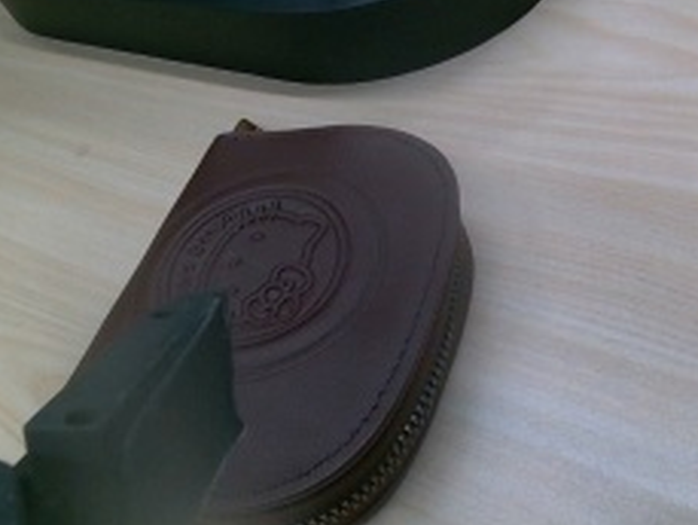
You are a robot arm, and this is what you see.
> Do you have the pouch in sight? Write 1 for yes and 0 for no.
1
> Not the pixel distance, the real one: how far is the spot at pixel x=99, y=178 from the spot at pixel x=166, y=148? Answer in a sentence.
Between the spot at pixel x=99, y=178 and the spot at pixel x=166, y=148, the distance is 0.026 metres.
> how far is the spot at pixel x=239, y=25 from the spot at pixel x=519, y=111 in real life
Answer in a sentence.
The estimated distance from the spot at pixel x=239, y=25 to the spot at pixel x=519, y=111 is 0.103 metres.
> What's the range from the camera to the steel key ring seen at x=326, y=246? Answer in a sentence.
I can't tell, because I don't see any steel key ring.
